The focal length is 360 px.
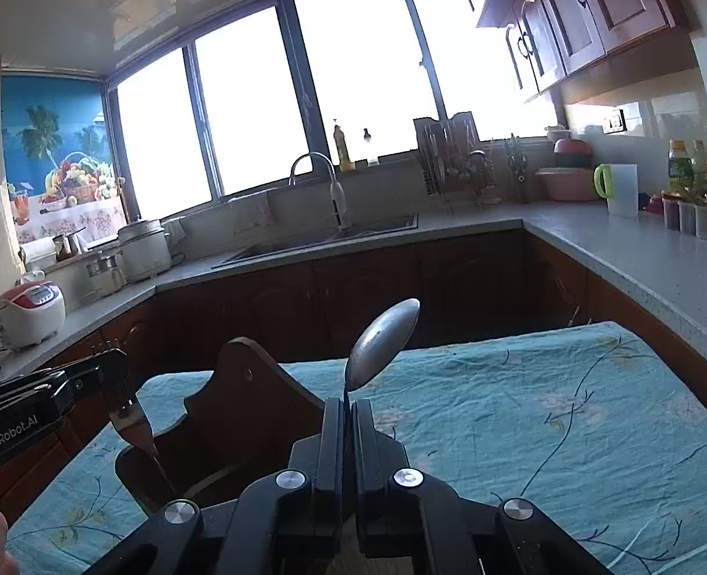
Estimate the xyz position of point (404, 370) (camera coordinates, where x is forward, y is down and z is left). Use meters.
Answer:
(0.438, 0.103, -0.064)

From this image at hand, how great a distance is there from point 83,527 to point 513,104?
208.1 centimetres

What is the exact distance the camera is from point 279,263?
122.3 centimetres

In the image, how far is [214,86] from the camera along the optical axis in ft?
5.82

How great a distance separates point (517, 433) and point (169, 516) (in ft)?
1.03

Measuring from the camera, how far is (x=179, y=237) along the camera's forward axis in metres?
1.82

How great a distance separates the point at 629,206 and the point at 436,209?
0.83 metres

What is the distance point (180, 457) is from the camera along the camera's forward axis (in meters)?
0.17

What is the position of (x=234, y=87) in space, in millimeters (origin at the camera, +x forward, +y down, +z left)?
(1761, -1168, 671)

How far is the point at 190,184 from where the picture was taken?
1957 mm

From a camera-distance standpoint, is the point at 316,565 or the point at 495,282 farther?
the point at 495,282

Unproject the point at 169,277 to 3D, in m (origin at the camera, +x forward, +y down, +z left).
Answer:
(1.479, -0.058, 0.831)

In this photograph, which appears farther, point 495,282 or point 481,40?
point 481,40

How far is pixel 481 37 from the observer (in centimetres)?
144.5

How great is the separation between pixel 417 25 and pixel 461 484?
6.559ft

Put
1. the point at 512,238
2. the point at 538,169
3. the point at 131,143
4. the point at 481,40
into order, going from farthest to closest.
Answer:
1. the point at 131,143
2. the point at 481,40
3. the point at 538,169
4. the point at 512,238

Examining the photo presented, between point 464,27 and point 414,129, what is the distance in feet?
2.56

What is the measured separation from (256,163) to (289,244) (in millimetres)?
658

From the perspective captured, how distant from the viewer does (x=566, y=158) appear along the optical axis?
4.084 ft

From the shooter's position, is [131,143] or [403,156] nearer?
[403,156]

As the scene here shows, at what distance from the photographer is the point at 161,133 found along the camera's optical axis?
188.7 centimetres

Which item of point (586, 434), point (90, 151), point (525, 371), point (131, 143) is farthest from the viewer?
point (131, 143)

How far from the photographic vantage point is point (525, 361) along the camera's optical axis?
0.39 meters
